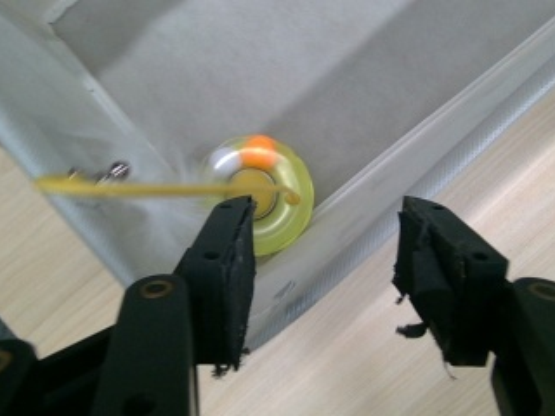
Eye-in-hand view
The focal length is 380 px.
the spot at <280, 70> depth: 32.0 cm
Euclidean the spot at <453, 311>–the spot at <101, 96>: 32.5 cm
est. distance the spot at <262, 99> to the spot at <293, 39>: 5.9 cm
measured depth of the spot at <319, 144>: 31.9 cm
the spot at <101, 96> z-depth: 31.9 cm
viewer distance to the spot at <453, 311>: 7.4 cm
distance from the spot at <280, 70> to the spot at <45, 163>: 22.7 cm
